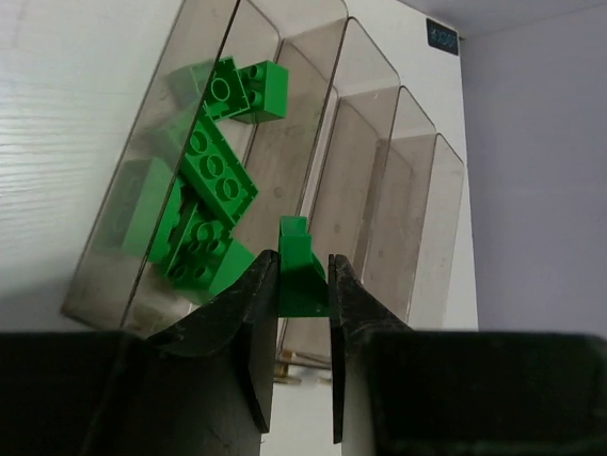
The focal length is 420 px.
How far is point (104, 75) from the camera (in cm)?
21.1
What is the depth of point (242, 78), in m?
0.264
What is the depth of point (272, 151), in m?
0.270
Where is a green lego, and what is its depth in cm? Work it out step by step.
Location: (303, 286)
Edge pixels: (302, 216), (304, 316)
Span in pixels = sqrt((304 - 302)^2 + (316 - 216)^2) = 100 px
Actual span ≈ 3.4 cm
Depth = focal length * actual span / span in pixels = 420 * 3.4 / 100 = 14.3 cm
